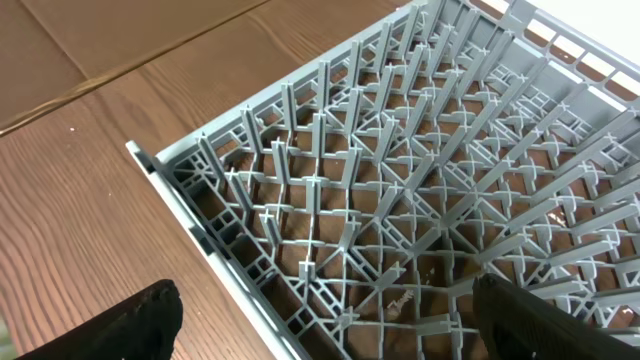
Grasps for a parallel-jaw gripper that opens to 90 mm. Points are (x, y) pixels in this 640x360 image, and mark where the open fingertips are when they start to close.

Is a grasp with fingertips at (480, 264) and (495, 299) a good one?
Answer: No

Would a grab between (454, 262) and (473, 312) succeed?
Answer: Yes

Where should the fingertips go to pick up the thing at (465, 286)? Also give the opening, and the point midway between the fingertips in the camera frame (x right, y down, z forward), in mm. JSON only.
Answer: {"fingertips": [[452, 272], [470, 304]], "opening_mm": 35, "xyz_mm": [144, 112, 335]}

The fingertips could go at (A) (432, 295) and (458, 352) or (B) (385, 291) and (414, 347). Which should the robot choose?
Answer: A

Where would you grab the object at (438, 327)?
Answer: [[429, 308], [448, 344]]

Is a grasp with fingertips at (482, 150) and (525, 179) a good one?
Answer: Yes

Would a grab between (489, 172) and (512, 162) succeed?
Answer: No

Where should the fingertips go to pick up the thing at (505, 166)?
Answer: [[487, 164], [508, 176]]

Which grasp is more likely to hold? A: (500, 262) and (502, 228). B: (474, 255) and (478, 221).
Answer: A

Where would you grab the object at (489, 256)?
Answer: [[500, 259], [505, 232]]

